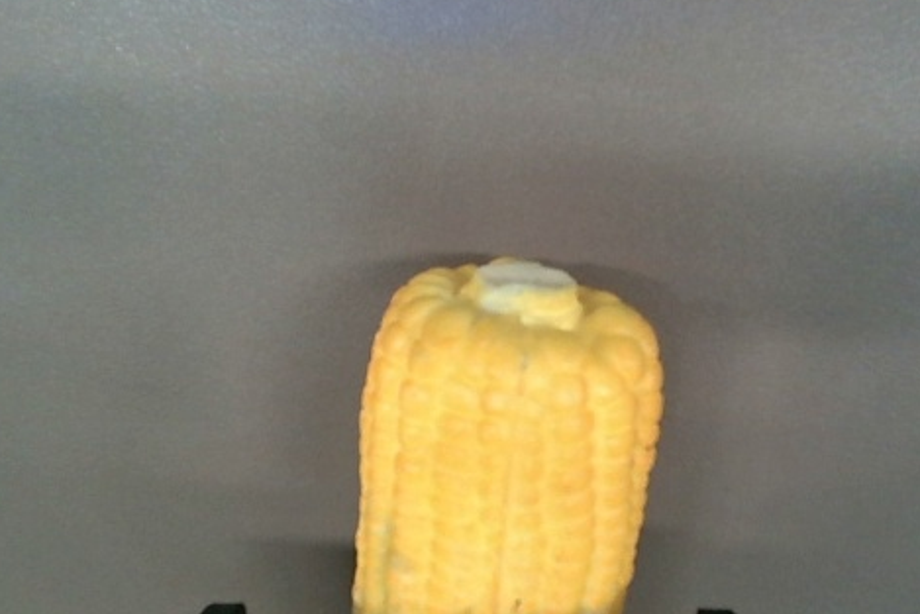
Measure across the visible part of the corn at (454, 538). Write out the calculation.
Actual span ≈ 4.8 cm
Edges: (356, 534), (636, 546)
Span in pixels = √((636 − 356)² + (546 − 534)²) = 280 px
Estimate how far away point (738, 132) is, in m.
0.138
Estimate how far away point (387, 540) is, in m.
0.123
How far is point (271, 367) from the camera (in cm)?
15.6
